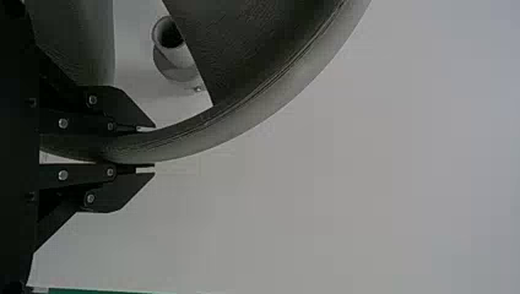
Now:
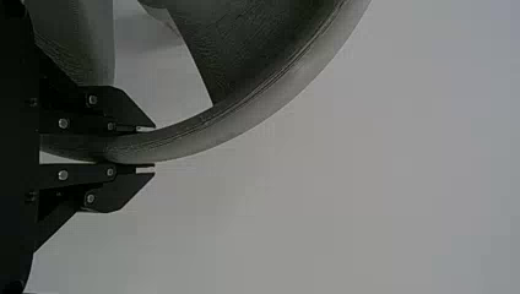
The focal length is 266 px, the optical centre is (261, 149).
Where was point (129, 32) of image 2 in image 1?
[144, 84]
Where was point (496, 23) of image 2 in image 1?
[415, 85]
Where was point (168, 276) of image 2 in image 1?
[177, 272]
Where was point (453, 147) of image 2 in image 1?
[385, 174]
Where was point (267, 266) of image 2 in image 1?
[252, 263]
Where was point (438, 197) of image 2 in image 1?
[374, 211]
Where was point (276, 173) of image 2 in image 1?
[258, 194]
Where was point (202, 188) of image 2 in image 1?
[203, 205]
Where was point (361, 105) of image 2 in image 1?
[320, 143]
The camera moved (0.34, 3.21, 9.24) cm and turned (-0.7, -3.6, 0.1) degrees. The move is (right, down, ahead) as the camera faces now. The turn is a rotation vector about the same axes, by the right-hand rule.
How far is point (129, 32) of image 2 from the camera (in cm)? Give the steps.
Same point in image 1: (144, 84)
Lens distortion: small
Corrected for the turn = (144, 84) rotated by (0.7, 3.6, -0.1) degrees = (163, 82)
Shift in y = 82 - 32 = 50 px
Pixels from centre = 82 - 149 = -67 px
Depth = (focal length * move down - pixels from centre * move ahead) / shift = (266 * 3.21 - (-67) * 9.24) / 50 = (853.86 - (-619.08)) / 50 = 1472.94 / 50 = 29.5 cm
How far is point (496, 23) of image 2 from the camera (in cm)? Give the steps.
Same point in image 1: (415, 85)
Lens distortion: small
Corrected for the turn = (415, 85) rotated by (0.7, 3.6, -0.1) degrees = (439, 79)
Shift in x = 439 - 496 = -57 px
Pixels from centre = 439 - 261 = 178 px
Depth = (focal length * move right - pixels from centre * move ahead) / shift = (266 * 0.34 - 178 * 9.24) / (-57) = (90.44 - 1644.72) / (-57) = -1554.28 / (-57) = 27.3 cm
